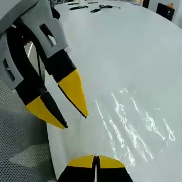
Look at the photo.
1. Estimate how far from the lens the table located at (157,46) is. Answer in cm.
40.0 centimeters
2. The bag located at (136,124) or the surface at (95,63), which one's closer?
the bag located at (136,124)
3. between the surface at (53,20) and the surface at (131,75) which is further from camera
the surface at (131,75)
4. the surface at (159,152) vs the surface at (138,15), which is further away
the surface at (138,15)
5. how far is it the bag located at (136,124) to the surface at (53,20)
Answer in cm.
22.7 centimeters
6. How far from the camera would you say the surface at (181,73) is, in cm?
30.8 centimeters
